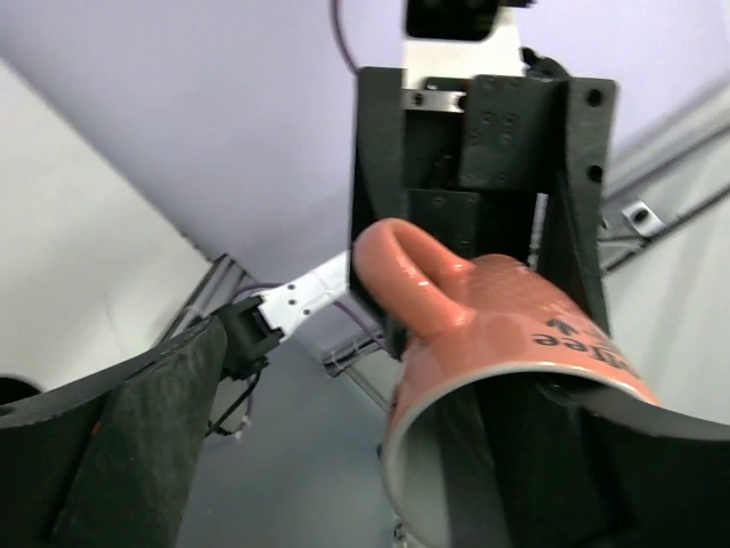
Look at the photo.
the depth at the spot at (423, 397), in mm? 95 millimetres
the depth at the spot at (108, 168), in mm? 689 millimetres
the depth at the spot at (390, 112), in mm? 180 millimetres
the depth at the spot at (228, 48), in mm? 658 millimetres
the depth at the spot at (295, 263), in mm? 829 millimetres
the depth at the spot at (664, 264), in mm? 835 millimetres
